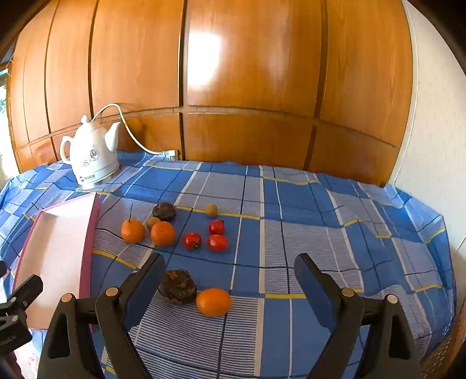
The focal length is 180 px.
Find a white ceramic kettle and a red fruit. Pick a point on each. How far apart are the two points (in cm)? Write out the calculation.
White ceramic kettle: at (93, 159), depth ≈ 35.4 cm
Red fruit: at (217, 242), depth ≈ 25.9 cm
Gap in the image plane ≈ 37.5 cm
Depth gap = 35.4 − 25.9 = 9.5 cm
Total distance = √(gap in the image plane² + depth gap²) = √(37.5² + 9.5²) = 38.7 cm
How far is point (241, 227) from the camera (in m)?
0.311
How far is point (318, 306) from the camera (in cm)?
6.9
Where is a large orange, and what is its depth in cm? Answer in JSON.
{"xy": [162, 232], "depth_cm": 24.7}
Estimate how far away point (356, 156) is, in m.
0.468
